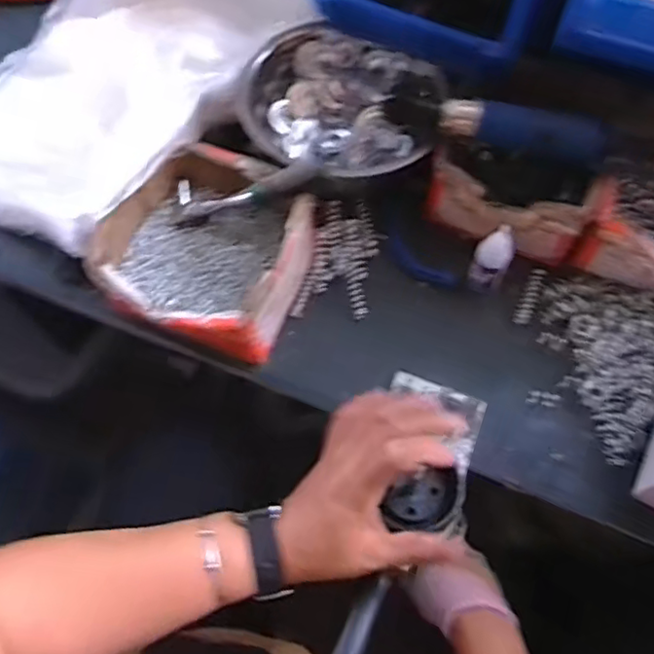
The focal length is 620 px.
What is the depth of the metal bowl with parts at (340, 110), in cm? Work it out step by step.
Edge pixels: (235, 97), (446, 95)
Physical span ≈ 20.0 cm
Apparent span = √((446 - 235)² + (97 - 95)²) = 211 px
Depth = focal length · physical span / apparent span = 620 · 20.0 / 211 = 58.8 cm
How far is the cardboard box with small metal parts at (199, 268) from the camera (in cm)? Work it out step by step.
Edge pixels: (103, 219), (296, 300)
Physical span ≈ 17.7 cm
Apparent span = √((296 - 103)² + (300 - 219)²) = 209 px
Depth = focal length · physical span / apparent span = 620 · 17.7 / 209 = 52.5 cm
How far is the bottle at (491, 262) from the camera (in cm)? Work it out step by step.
Edge pixels: (508, 225), (475, 290)
Physical span ≈ 6.2 cm
Apparent span = √((508 - 475)² + (290 - 225)²) = 73 px
Depth = focal length · physical span / apparent span = 620 · 6.2 / 73 = 52.7 cm
